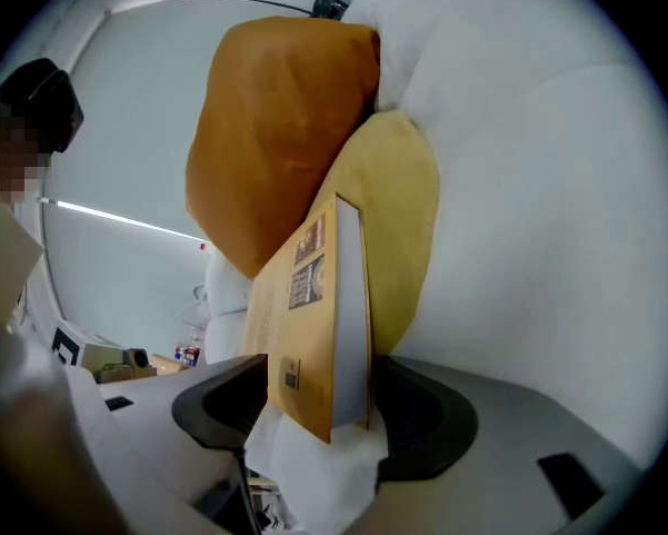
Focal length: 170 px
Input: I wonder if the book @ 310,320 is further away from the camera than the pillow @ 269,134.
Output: No
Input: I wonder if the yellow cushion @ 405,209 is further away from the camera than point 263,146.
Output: No
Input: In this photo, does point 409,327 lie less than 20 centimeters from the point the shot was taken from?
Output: Yes
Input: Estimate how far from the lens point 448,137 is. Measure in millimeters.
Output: From the viewpoint of this photo, point 448,137 is 68 millimeters away.
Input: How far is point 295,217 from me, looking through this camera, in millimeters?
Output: Point 295,217 appears at a camera distance of 272 millimeters.
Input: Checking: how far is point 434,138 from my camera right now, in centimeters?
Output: In camera coordinates, point 434,138 has a depth of 7.8 centimeters.
